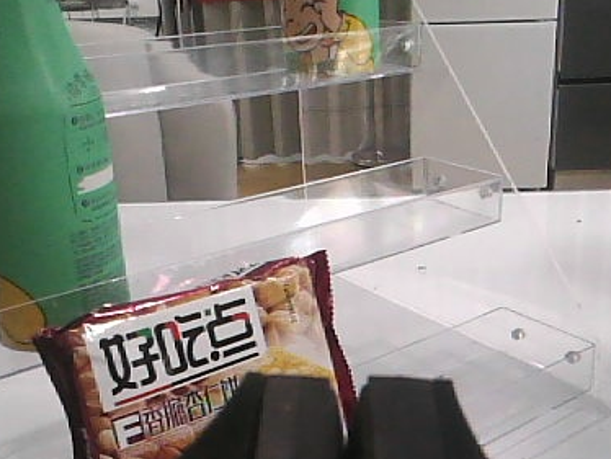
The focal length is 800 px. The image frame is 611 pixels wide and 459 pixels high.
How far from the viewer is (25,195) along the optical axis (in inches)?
13.80

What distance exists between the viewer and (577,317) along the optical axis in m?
0.602

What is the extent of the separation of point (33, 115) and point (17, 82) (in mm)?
14

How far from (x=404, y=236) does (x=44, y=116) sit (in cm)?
22.7

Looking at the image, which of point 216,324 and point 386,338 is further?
point 386,338

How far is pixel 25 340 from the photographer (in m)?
0.368

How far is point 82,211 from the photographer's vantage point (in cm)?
36.3

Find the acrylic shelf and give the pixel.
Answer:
[317,231]

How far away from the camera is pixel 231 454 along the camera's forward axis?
0.091 metres

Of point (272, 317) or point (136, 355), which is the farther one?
point (272, 317)

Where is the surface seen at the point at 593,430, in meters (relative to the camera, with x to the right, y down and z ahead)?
(0.169, 0.117, 0.459)

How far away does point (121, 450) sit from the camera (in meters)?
0.337

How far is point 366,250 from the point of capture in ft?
1.541

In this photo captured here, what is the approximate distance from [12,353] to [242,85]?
0.202 meters

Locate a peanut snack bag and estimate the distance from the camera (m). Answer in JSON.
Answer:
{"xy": [198, 376], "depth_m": 0.356}

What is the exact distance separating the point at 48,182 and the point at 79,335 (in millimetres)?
68

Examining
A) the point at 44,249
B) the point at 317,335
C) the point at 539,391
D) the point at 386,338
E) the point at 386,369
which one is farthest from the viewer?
the point at 386,338

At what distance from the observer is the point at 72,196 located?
0.358 m

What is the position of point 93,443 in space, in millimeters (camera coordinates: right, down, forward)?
(-87, 89, 336)

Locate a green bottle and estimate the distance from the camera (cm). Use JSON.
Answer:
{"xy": [30, 141], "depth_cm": 34.4}
